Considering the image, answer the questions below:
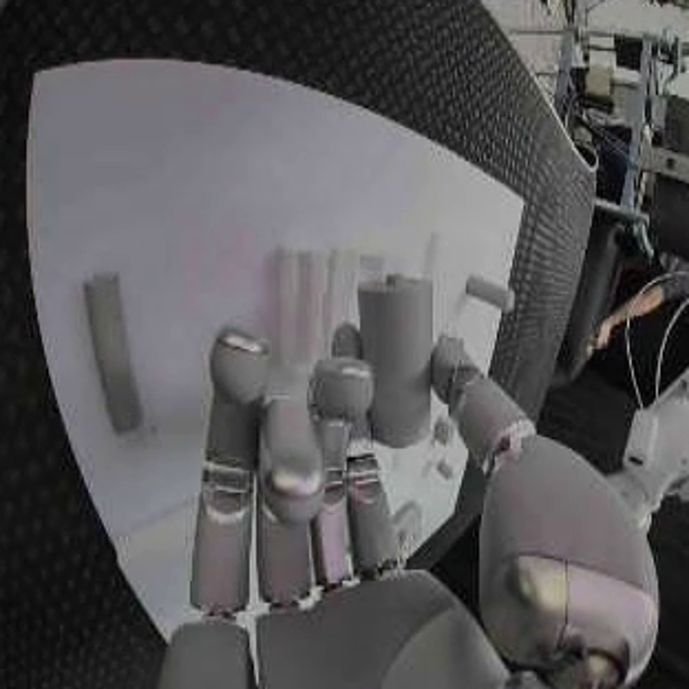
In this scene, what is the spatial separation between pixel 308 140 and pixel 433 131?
0.10 metres

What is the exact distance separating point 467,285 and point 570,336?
133.3 cm

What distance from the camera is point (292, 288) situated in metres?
0.15

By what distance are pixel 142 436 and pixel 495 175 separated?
313mm

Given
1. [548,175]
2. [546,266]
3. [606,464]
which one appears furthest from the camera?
[606,464]

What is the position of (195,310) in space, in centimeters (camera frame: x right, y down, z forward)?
(-6.8, -1.4, 12.9)

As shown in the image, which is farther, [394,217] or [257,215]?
[394,217]

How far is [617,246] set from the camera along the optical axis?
1.03 metres

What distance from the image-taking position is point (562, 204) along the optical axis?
0.37 meters

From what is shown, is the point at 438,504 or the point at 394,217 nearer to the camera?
the point at 394,217

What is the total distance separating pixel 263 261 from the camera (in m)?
0.14

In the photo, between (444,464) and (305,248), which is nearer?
(305,248)

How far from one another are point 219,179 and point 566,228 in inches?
20.88

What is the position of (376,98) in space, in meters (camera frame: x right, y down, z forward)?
(0.014, -0.117, 0.155)

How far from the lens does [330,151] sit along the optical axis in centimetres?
14.6

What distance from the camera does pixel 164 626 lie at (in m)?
0.14

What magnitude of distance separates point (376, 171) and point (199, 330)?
0.12m

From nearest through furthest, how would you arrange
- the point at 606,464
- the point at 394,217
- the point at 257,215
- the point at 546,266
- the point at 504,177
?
the point at 257,215, the point at 394,217, the point at 504,177, the point at 546,266, the point at 606,464

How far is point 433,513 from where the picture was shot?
0.36m

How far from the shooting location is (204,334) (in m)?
0.13

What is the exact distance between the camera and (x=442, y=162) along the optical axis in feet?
0.63

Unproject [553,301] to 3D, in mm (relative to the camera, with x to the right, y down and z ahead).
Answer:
(381, -78, 459)

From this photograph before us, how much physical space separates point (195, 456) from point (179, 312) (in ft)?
0.20
